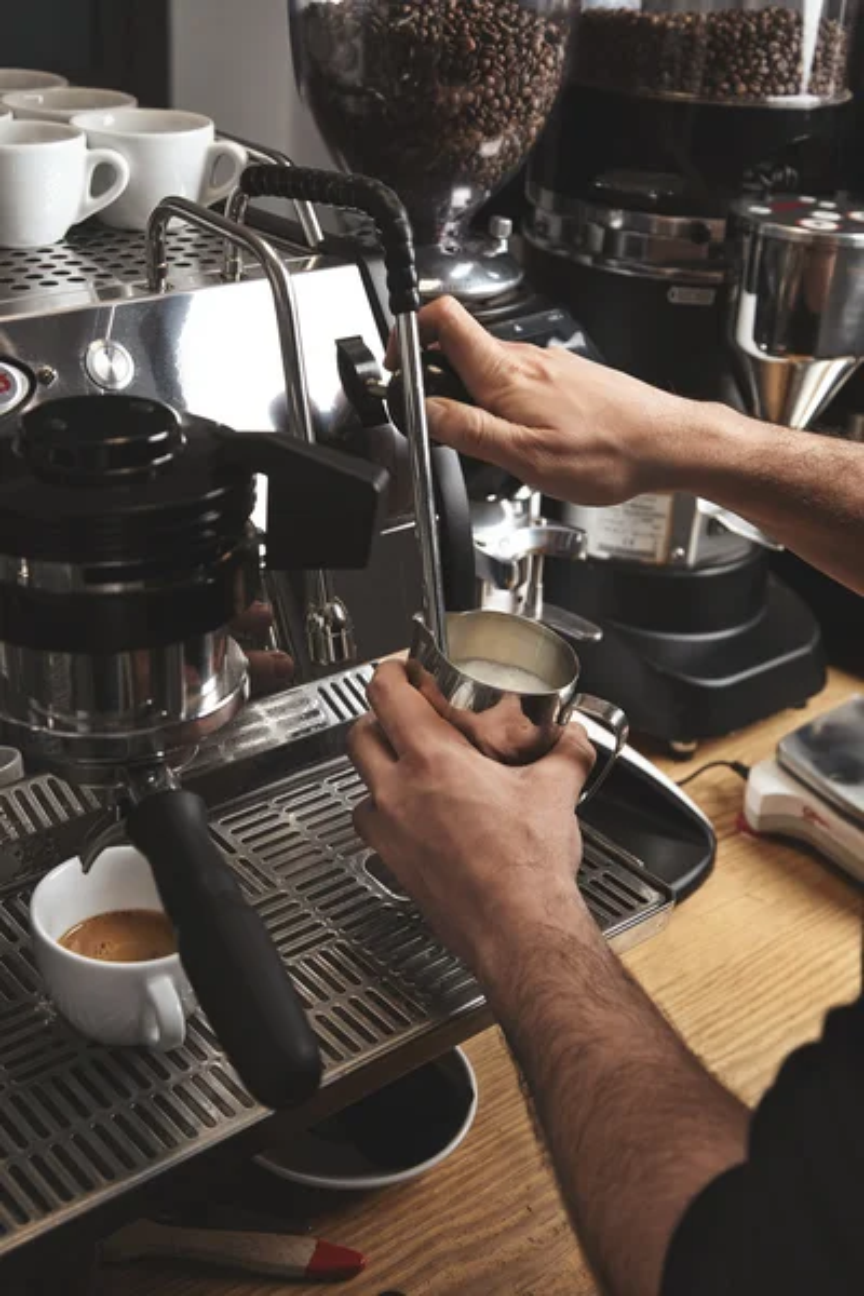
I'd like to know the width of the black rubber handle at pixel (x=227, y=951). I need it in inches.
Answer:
About 1.2 inches
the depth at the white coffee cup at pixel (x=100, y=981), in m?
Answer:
About 0.883 metres
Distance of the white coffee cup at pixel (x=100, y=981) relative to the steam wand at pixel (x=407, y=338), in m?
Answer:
About 0.278 metres
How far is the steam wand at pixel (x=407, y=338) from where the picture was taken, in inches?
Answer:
About 36.2 inches
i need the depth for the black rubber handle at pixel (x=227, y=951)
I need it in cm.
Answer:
About 80.2 centimetres
